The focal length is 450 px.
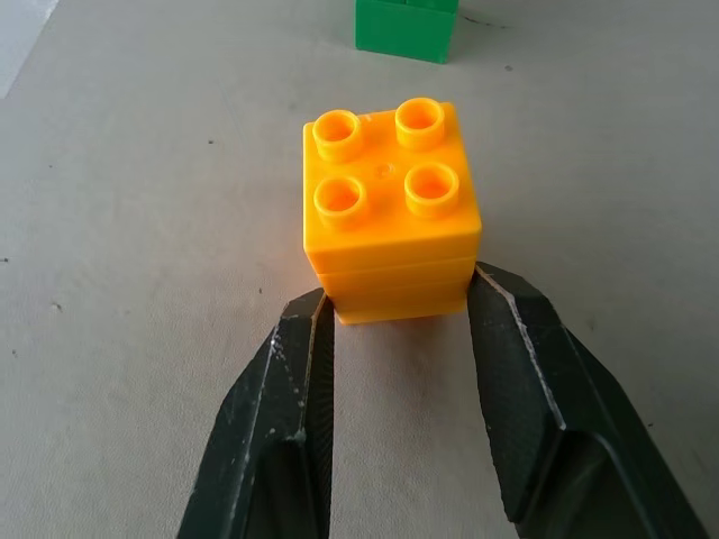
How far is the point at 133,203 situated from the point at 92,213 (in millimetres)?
12

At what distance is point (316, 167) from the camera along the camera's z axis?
9.1 centimetres

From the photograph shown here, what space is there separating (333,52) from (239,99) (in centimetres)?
3.7

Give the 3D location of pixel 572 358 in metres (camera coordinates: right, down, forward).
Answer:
(0.031, 0.013, 0.064)

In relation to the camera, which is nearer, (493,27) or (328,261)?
(328,261)

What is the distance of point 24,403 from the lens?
10.8cm

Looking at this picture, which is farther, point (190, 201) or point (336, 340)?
point (190, 201)

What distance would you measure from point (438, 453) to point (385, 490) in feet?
0.046

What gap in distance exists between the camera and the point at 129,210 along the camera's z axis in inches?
5.10

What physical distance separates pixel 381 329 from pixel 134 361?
63 mm

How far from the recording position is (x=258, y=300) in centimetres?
11.4

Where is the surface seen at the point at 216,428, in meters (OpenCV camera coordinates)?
(-0.020, 0.023, 0.063)

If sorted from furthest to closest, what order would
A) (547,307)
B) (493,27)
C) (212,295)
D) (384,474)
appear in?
(493,27) → (212,295) → (384,474) → (547,307)

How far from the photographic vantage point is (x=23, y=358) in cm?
11.2

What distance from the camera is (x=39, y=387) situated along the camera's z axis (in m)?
0.109

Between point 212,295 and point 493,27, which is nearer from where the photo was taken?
point 212,295

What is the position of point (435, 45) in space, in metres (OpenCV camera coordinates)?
(0.025, -0.074, 0.144)

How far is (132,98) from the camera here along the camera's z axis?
0.486 feet

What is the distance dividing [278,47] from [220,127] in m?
0.038

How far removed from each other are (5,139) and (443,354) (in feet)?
0.499

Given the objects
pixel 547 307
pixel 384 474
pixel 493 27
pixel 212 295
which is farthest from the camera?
pixel 493 27

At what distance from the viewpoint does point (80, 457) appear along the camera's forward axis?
102 mm

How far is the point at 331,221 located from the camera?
81 millimetres
